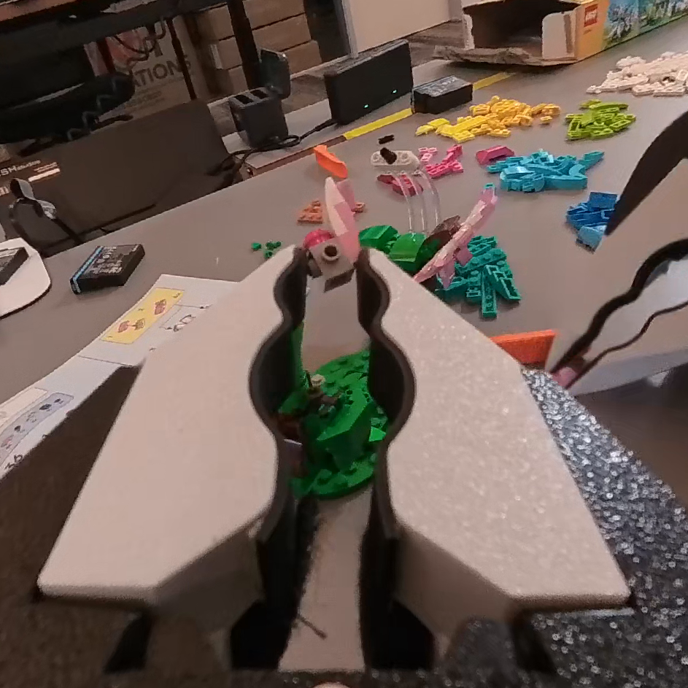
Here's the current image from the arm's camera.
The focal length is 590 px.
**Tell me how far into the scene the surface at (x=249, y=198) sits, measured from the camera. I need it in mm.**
The camera is 540 millimeters from the surface at (x=249, y=198).

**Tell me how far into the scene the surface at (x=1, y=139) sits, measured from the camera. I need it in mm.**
The camera is 2051 millimeters from the surface at (x=1, y=139).

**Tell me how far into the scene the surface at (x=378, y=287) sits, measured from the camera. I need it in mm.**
The camera is 117 millimeters from the surface at (x=378, y=287).

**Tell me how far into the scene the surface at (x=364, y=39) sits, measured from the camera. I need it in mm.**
The camera is 4218 millimeters from the surface at (x=364, y=39).

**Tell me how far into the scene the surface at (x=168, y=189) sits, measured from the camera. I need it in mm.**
The camera is 633 millimeters from the surface at (x=168, y=189).

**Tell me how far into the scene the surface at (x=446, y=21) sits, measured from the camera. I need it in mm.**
The camera is 4508 millimeters from the surface at (x=446, y=21).

